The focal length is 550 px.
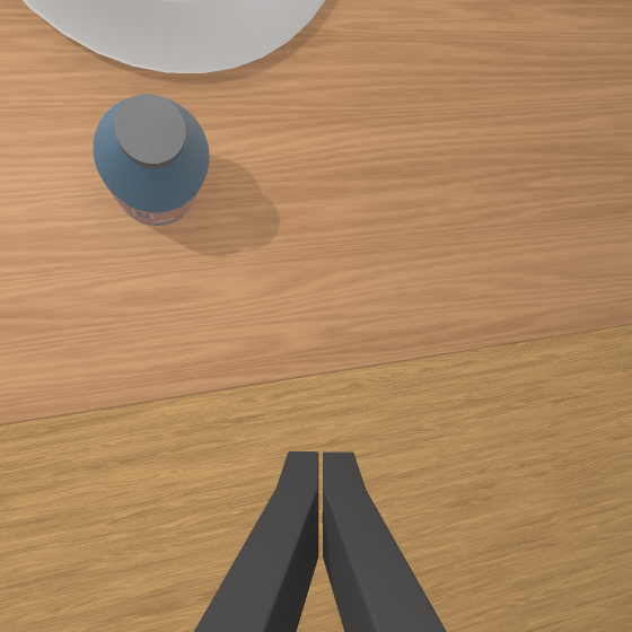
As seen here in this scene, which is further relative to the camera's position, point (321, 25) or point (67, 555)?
point (67, 555)

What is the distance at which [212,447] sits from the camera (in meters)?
1.347

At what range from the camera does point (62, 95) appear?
15.37 inches

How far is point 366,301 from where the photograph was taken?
466 millimetres

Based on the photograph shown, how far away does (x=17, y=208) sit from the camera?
389 millimetres

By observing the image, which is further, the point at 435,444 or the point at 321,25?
the point at 435,444

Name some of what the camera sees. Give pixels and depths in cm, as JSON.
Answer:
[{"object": "bottle", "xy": [151, 148], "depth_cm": 24.3}]

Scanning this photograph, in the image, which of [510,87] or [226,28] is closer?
[226,28]

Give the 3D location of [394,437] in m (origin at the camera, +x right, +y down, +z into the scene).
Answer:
(0.211, 0.326, 1.478)

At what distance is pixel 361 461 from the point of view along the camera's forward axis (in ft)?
4.784

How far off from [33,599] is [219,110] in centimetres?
130.7

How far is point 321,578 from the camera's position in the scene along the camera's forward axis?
1456 mm

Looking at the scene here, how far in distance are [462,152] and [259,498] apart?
112.7cm

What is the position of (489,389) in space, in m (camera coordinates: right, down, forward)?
(0.487, 0.208, 1.544)

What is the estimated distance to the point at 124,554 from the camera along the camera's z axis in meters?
1.313

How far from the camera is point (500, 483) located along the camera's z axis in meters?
1.582

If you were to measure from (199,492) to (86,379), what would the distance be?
1.019m

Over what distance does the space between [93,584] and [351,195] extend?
1.249 metres
